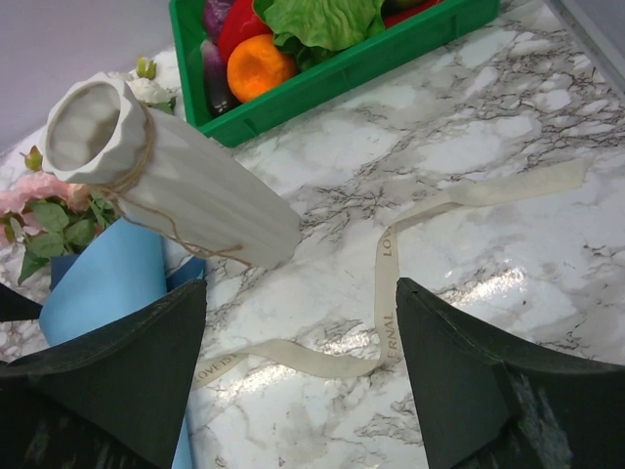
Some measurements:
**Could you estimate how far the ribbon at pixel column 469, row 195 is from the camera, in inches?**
14.5

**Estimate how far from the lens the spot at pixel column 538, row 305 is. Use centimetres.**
32.3

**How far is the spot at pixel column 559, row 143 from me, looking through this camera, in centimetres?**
35.2

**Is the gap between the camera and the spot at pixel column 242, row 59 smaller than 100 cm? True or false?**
true

